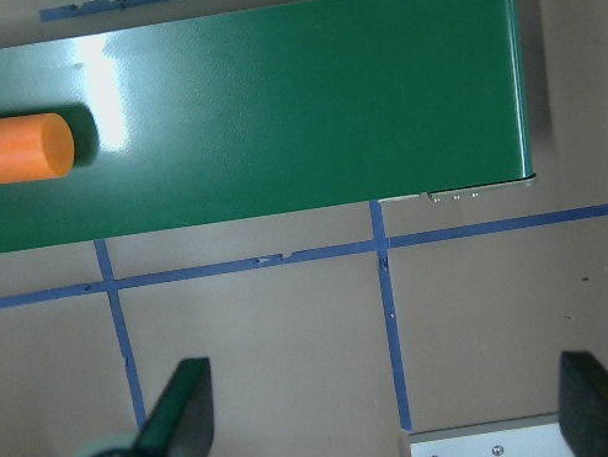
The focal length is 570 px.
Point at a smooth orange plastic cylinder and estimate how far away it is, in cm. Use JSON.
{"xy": [21, 148], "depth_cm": 38.7}
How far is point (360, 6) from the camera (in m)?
0.396
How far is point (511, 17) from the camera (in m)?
0.396
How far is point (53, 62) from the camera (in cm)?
41.0
